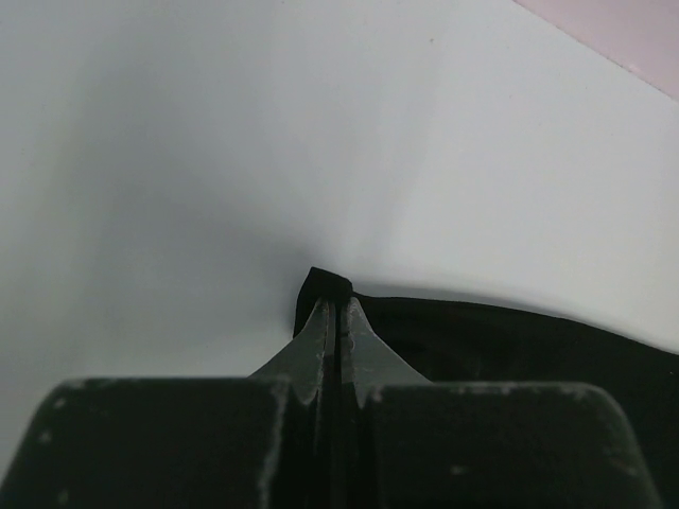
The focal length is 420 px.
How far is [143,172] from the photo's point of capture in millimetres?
125

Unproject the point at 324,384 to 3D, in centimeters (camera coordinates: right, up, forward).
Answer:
(-0.4, -2.3, 7.7)

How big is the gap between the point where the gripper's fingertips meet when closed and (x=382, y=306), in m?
0.018

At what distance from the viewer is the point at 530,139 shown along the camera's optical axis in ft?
0.553

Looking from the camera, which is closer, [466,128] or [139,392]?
[139,392]

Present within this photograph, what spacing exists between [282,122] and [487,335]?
0.118 m

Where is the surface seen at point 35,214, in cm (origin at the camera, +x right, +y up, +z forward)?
(-8.8, 1.2, 11.8)

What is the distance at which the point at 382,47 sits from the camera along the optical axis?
0.143 m

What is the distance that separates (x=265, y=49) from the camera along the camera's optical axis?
0.431 ft

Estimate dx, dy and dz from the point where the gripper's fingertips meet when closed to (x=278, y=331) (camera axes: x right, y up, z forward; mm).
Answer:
(-21, -8, -4)

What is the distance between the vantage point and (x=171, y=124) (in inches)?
4.95

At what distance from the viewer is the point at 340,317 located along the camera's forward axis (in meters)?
0.123

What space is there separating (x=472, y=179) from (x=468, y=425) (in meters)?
0.143

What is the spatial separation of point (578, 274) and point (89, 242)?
0.194 metres

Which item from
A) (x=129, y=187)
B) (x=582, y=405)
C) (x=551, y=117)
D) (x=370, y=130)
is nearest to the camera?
(x=582, y=405)

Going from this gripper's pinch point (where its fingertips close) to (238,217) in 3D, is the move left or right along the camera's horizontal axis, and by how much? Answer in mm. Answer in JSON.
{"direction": "left", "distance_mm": 33}

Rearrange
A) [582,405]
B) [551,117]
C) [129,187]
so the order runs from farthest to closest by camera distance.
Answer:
[551,117], [129,187], [582,405]

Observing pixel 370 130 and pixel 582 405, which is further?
pixel 370 130

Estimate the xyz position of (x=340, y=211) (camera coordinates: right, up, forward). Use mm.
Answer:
(-1, 16, 147)

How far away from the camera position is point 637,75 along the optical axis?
0.182 m

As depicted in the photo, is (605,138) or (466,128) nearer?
(466,128)

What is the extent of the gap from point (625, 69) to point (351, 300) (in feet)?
0.522

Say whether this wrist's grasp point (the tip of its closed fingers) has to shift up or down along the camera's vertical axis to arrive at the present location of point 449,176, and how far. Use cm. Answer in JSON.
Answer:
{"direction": "up", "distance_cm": 4.9}

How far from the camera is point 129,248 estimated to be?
12.7 cm

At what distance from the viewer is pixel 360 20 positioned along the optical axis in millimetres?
140

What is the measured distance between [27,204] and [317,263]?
88 mm

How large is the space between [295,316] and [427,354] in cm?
5.6
